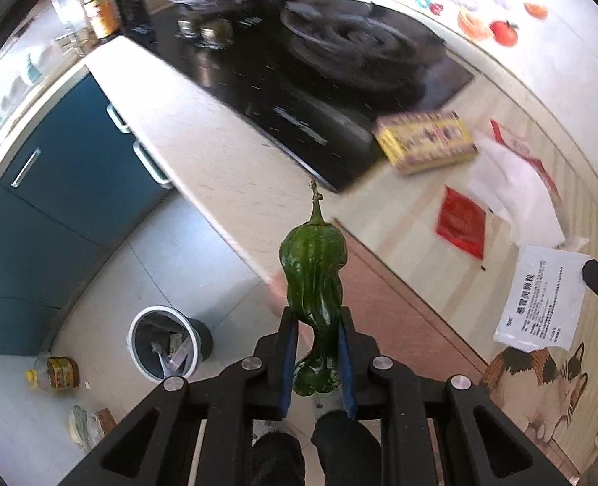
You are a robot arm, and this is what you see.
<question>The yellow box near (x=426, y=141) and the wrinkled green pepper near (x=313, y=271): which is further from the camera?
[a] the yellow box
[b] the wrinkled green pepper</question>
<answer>[a]</answer>
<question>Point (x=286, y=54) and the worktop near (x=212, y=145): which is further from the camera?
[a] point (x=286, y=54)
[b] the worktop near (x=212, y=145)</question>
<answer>[a]</answer>
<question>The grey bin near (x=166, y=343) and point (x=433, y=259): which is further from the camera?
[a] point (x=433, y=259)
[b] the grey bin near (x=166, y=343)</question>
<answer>[b]</answer>
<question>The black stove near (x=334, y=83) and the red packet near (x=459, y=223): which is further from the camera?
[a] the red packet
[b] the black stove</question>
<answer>[b]</answer>
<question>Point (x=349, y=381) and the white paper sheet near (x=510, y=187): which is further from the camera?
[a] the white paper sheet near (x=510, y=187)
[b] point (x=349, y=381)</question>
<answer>[a]</answer>
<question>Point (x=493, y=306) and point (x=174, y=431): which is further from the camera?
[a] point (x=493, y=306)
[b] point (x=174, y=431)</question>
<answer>[a]</answer>
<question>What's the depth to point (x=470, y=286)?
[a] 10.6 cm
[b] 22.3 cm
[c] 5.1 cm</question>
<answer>[b]</answer>
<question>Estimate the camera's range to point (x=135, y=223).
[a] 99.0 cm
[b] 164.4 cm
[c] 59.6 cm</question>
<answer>[a]</answer>
